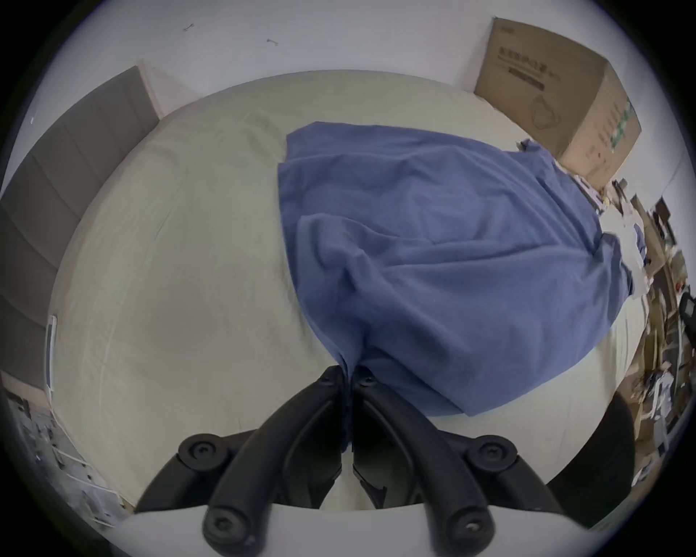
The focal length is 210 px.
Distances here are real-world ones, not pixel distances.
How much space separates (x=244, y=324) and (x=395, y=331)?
10.3cm

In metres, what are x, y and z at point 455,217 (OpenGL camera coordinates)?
(0.100, 0.058, -0.169)

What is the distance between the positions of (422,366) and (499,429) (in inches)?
3.67

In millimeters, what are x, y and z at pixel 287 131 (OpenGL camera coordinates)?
(-90, 217, -243)

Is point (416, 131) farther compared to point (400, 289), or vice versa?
point (416, 131)

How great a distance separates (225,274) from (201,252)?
40mm

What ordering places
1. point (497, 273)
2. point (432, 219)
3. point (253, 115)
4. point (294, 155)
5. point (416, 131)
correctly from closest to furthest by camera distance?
point (497, 273), point (432, 219), point (294, 155), point (416, 131), point (253, 115)

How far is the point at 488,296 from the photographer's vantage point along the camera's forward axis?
0.135m

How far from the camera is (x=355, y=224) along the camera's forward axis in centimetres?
15.7

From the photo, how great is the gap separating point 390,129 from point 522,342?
0.963 ft

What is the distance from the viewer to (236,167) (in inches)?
8.09

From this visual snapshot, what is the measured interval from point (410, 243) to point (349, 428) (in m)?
0.132

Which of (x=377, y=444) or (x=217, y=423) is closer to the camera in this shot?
(x=377, y=444)

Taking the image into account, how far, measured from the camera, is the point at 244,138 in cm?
24.0

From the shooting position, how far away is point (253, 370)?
119 millimetres

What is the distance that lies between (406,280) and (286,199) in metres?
0.130

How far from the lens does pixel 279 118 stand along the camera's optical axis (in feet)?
0.886

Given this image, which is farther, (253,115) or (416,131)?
(253,115)

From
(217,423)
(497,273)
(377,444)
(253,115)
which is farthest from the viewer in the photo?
(253,115)

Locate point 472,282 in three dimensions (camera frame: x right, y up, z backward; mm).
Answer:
(94, -2, -138)

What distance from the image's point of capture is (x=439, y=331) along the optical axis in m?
0.119

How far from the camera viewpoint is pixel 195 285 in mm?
141

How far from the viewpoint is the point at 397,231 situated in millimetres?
161
